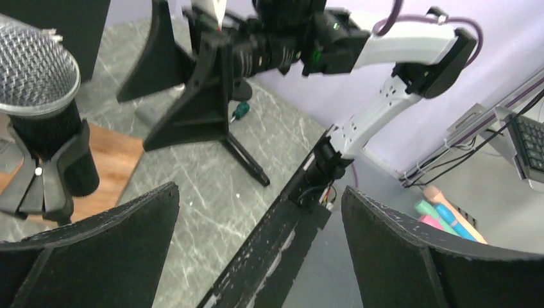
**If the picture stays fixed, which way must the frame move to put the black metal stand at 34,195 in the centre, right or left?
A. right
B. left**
B

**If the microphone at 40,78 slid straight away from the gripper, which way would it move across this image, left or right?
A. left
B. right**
A

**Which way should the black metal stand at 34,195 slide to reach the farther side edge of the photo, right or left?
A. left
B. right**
B

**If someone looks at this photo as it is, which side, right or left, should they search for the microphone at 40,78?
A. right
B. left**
B

